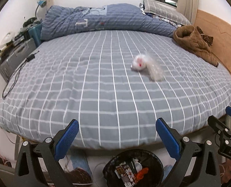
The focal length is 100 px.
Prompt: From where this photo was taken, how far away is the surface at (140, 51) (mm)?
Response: 475

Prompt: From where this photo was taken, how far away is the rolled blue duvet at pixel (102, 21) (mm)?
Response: 712

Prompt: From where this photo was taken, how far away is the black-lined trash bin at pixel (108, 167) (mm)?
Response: 346

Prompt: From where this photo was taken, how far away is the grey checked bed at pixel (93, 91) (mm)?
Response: 276

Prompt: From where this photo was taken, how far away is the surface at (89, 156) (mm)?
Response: 579

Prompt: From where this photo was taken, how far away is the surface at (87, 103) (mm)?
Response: 249

